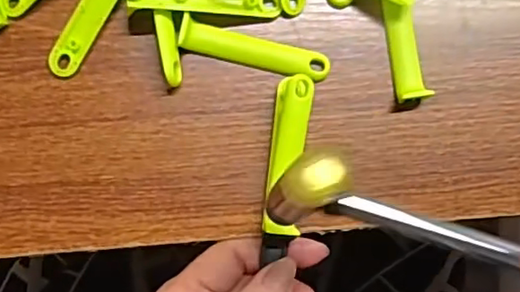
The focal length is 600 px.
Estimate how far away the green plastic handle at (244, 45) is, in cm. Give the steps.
Opposite edges: (179, 31), (328, 73)
Physical size ≈ 7.6 cm
Size in pixels = √((328 - 179)² + (73 - 31)²) = 155 px
Depth = focal length · physical size / size in pixels = 600 · 7.6 / 155 = 29.4 cm
